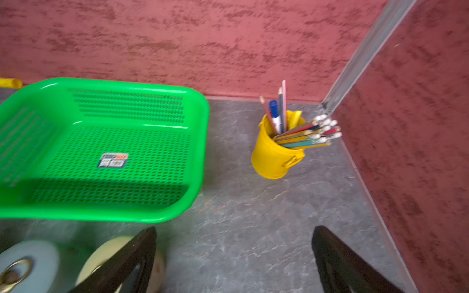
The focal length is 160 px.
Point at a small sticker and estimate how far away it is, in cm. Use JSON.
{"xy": [113, 160], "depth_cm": 36.0}
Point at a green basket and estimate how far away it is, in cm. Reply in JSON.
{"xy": [69, 120], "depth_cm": 39.1}
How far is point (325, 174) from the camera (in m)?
0.40
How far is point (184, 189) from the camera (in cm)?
34.2
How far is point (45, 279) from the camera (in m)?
0.18
